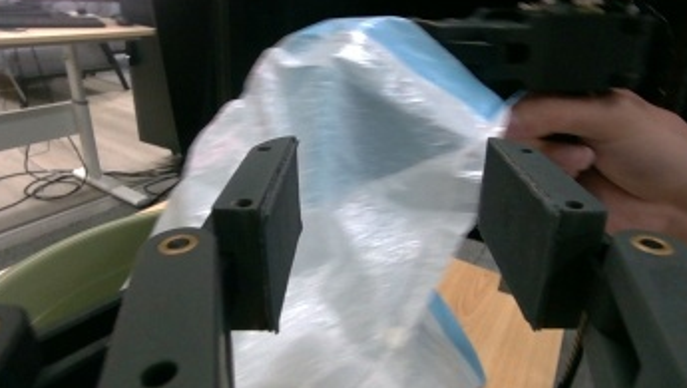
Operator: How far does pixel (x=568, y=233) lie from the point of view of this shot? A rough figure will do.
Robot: Estimated at 8cm.
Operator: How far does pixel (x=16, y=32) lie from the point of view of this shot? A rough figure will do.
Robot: Estimated at 139cm.
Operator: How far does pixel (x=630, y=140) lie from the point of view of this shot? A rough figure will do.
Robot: Estimated at 18cm.
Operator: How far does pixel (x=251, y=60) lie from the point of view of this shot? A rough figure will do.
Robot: Estimated at 166cm.
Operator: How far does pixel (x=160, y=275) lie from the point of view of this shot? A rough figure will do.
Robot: Estimated at 7cm.
